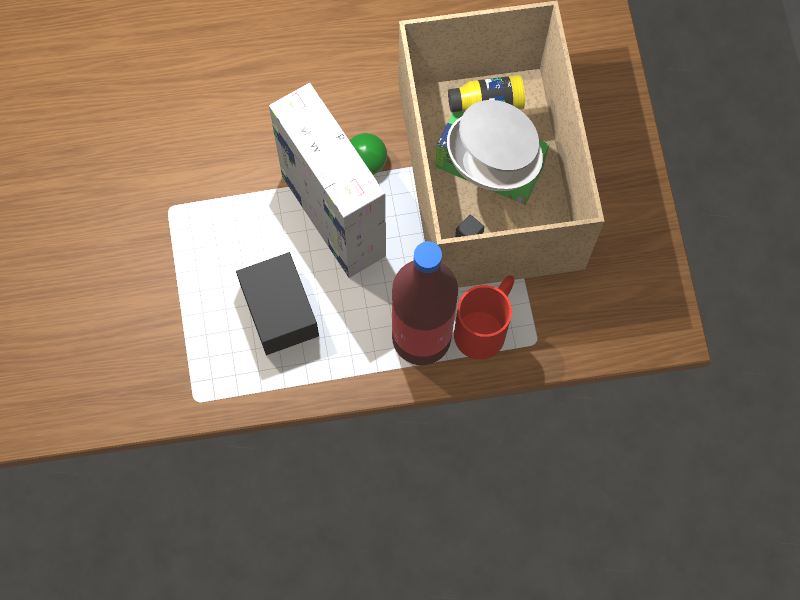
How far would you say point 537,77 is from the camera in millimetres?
1854

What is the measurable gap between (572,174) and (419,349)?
0.304 m

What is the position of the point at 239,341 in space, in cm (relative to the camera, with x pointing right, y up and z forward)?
(-20.5, -5.3, 173.5)

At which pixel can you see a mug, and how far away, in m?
(483, 318), 1.743 m

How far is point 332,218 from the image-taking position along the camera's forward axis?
1632 mm

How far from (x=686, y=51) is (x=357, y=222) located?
4.059 feet

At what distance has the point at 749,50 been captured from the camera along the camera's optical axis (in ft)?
8.579

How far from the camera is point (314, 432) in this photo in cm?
237.2

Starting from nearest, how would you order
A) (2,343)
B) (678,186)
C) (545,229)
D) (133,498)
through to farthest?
(545,229), (2,343), (133,498), (678,186)

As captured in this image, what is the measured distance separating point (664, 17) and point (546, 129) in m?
0.923

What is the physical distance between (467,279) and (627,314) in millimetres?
212

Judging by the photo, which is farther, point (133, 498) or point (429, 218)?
point (133, 498)

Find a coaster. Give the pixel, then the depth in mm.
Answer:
[499,135], 1697 mm

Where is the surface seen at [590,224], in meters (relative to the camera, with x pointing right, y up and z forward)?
(0.226, 0.089, 1.611)

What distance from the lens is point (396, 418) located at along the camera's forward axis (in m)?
2.381

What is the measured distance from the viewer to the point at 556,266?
68.46 inches

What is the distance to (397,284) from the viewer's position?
1549 mm

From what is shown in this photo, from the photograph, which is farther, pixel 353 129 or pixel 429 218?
pixel 353 129

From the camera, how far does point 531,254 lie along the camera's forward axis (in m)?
1.681
